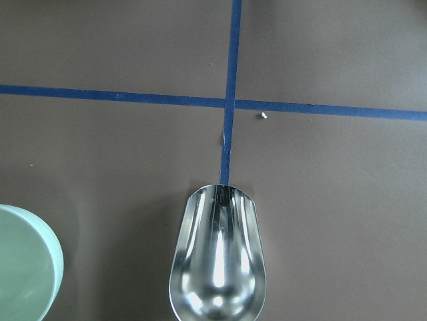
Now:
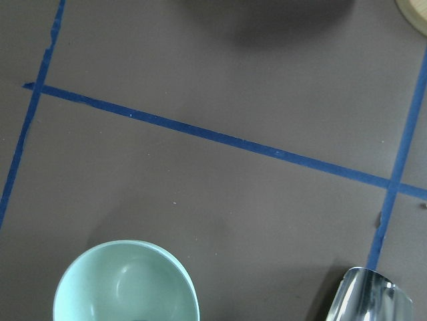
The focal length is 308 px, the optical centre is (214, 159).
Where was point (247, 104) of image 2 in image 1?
[79, 55]
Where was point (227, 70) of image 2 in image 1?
[52, 25]
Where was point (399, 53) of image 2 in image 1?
out of view
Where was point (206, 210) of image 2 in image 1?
[63, 165]
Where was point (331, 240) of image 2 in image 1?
[184, 166]
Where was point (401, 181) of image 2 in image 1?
[235, 98]
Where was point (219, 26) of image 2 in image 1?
out of view
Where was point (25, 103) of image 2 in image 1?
out of view
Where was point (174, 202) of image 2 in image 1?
[31, 164]
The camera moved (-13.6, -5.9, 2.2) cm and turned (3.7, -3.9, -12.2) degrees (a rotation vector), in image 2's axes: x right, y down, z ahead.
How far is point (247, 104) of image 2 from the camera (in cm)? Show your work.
In image 1: (79, 55)
Lens distortion: small
Without the rotation = (79, 55) rotated by (-3.7, 3.9, 12.2) degrees = (127, 56)
Parallax in x = 127 − 247 = -120 px
Pixels from centre = 127 − 214 = -87 px
Depth = (focal length × move right − pixels from centre × move ahead) / parallax = (308 × (-13.6) − (-87) × 2.2) / (-120) = (-4188.8 − (-191.4)) / (-120) = -3997.4 / (-120) = 33.3 cm
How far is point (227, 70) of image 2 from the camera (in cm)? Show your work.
In image 1: (52, 25)
Lens distortion: small
Without the rotation = (52, 25) rotated by (-3.7, 3.9, 12.2) degrees = (109, 24)
Parallax in x = 109 − 227 = -118 px
Pixels from centre = 109 − 214 = -105 px
Depth = (focal length × move right − pixels from centre × move ahead) / parallax = (308 × (-13.6) − (-105) × 2.2) / (-118) = (-4188.8 − (-231)) / (-118) = -3957.8 / (-118) = 33.5 cm
